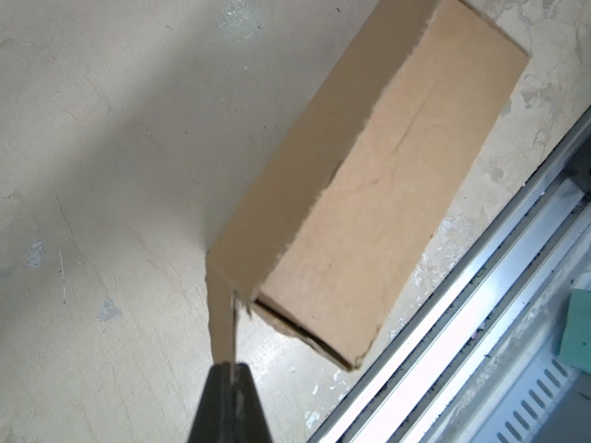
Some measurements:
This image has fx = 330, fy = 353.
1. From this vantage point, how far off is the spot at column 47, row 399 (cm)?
22.6 centimeters
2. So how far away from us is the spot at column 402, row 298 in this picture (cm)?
31.3 centimeters
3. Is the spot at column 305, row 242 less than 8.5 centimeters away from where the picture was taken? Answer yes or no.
No
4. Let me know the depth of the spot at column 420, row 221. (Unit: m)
0.145 meters
